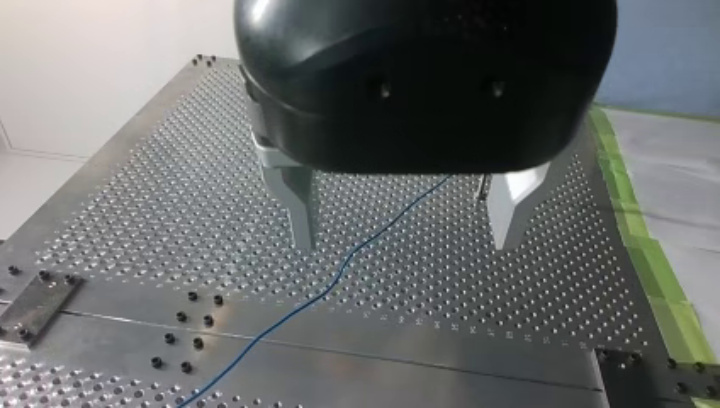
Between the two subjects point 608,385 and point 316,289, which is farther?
point 316,289

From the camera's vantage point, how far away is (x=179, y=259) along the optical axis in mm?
632

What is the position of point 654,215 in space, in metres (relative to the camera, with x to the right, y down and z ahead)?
(0.429, -0.008, 0.770)

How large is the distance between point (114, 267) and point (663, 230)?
737 mm

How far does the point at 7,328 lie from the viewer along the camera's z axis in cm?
52.8

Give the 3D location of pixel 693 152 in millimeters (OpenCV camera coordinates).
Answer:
(591, -122, 933)

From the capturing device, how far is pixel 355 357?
53.5 centimetres

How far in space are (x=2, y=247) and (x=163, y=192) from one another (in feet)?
0.658

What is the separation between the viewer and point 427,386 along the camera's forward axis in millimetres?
514

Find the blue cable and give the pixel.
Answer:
(340, 271)

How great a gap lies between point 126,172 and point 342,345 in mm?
445

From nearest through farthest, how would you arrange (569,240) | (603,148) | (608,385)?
(608,385) < (569,240) < (603,148)

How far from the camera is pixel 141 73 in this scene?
1.674 m

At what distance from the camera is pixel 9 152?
77.23 inches

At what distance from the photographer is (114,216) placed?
68.6cm

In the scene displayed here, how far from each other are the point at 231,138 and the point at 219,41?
83.6 centimetres

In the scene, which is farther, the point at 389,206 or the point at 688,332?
the point at 389,206

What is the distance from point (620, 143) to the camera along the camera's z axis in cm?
93.3
